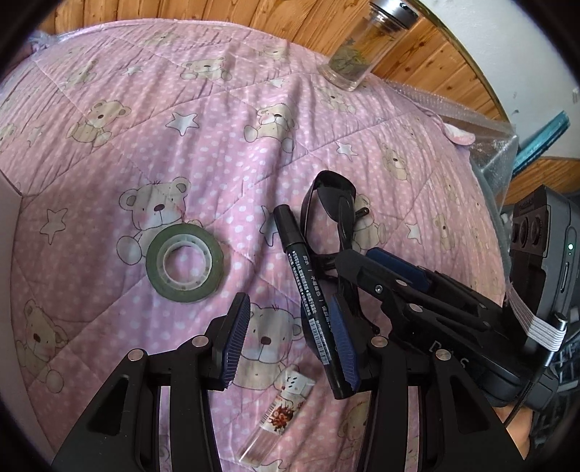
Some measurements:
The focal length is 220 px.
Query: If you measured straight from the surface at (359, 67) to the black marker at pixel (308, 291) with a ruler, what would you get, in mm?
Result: 333 mm
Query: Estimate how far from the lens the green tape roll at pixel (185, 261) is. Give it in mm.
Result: 126 mm
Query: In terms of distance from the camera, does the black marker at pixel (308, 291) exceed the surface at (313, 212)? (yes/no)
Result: no
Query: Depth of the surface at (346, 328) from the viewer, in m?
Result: 0.087 m
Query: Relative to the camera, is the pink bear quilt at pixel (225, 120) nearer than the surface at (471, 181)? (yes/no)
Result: yes
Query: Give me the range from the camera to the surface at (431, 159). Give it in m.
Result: 0.331 m
